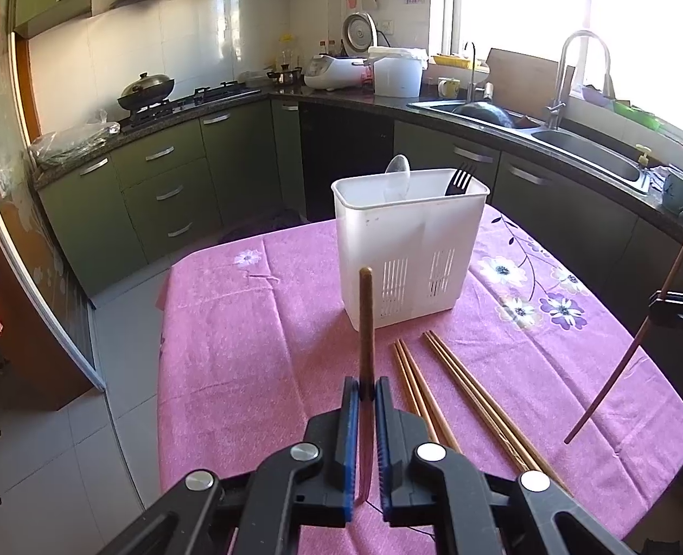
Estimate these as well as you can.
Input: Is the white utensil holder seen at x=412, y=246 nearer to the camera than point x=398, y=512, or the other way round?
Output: point x=398, y=512
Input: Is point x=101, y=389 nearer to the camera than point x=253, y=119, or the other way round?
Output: point x=101, y=389
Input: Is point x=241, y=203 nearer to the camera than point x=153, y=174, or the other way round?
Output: point x=153, y=174
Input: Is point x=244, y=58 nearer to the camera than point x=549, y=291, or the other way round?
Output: point x=549, y=291
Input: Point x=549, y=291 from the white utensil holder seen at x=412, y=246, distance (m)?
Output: 0.26
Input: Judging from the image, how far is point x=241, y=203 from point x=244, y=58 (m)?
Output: 1.04
